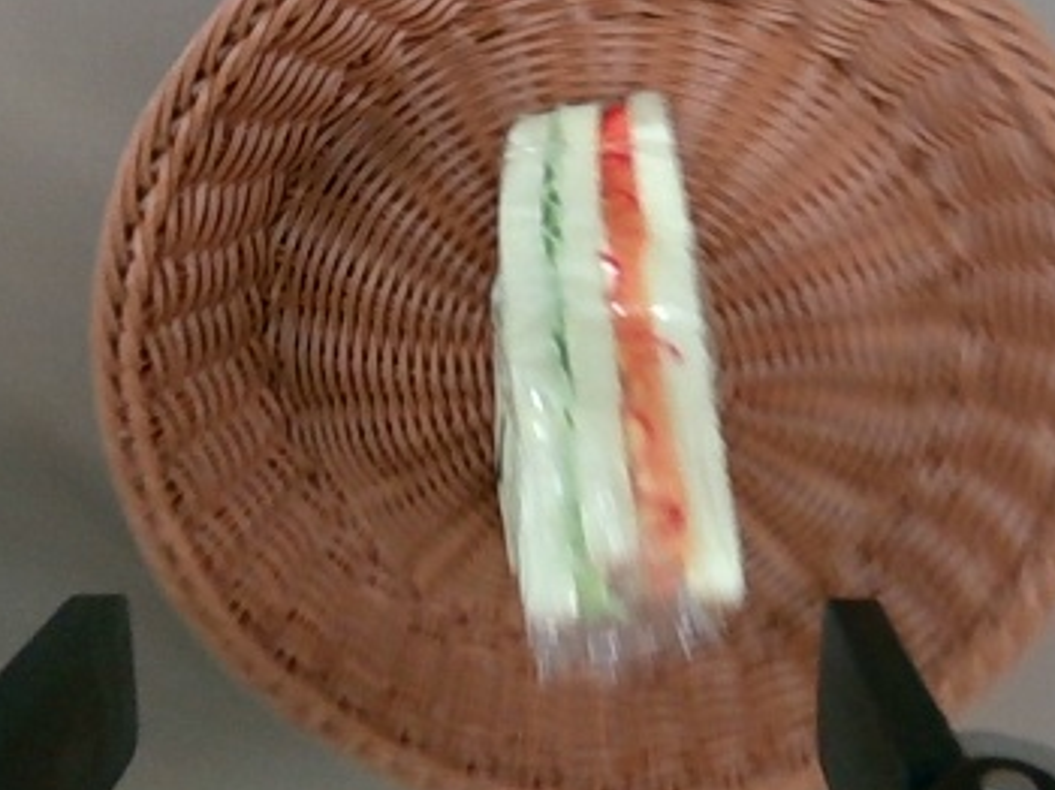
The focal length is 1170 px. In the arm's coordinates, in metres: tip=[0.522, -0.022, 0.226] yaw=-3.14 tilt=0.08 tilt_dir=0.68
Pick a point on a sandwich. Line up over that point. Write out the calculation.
Sandwich: pixel (610, 393)
Going straight down, the gripper lands at: (553, 340)
Offset right in the image: about 0.015 m
Offset up in the image: about -0.010 m
Image right, in the arm's axes = (cos(yaw), sin(yaw)) = (cos(-3.14), sin(-3.14)) = (-1.000, -0.002)
Image up, in the arm's axes = (-sin(yaw), cos(yaw)) = (0.002, -1.000)
Move = offset right * image right + offset up * image up = 0.015 * (-1.000, -0.002) + (-0.010) * (0.002, -1.000) = (-0.015, 0.010) m
New position = tip + move = (0.522, -0.022) + (-0.015, 0.010) = (0.507, -0.012) m
Distance to move = sqrt((-0.015)^2 + 0.010^2) = 0.018 m
Lined up already (within 0.02 m)? 0.018 < 0.02, so yes
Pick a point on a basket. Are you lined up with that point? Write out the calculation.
Basket: pixel (324, 257)
Going straight down, the gripper lands at: (553, 340)
Offset right in the image: about -0.078 m
Offset up in the image: about 0.002 m
Image right, in the arm's axes = (cos(yaw), sin(yaw)) = (cos(-3.14), sin(-3.14)) = (-1.000, -0.002)
Image up, in the arm's axes = (-sin(yaw), cos(yaw)) = (0.002, -1.000)
Move = offset right * image right + offset up * image up = -0.078 * (-1.000, -0.002) + 0.002 * (0.002, -1.000) = (0.078, -0.002) m
New position = tip + move = (0.522, -0.022) + (0.078, -0.002) = (0.600, -0.024) m
Distance to move = sqrt(0.078^2 + (-0.002)^2) = 0.078 m
Lined up (within 0.02 m)? 0.078 >= 0.02, so no
